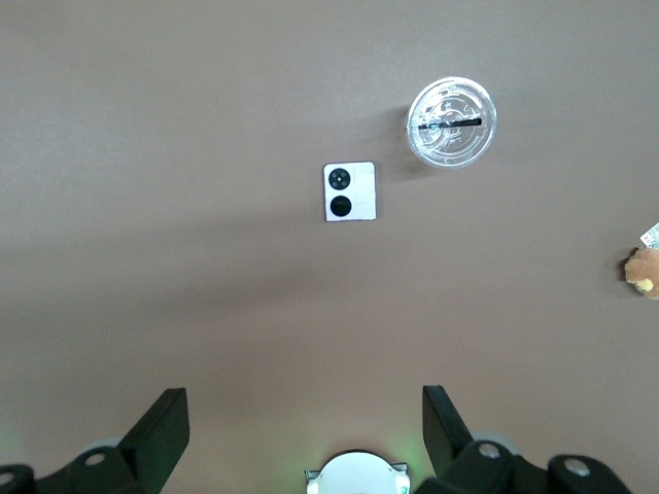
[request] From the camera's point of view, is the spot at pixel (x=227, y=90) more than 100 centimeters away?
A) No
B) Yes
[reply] A) No
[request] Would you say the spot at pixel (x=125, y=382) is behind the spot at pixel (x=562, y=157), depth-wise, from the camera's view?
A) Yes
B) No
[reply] A) Yes
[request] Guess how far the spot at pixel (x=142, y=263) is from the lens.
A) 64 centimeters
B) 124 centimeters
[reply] A) 64 centimeters
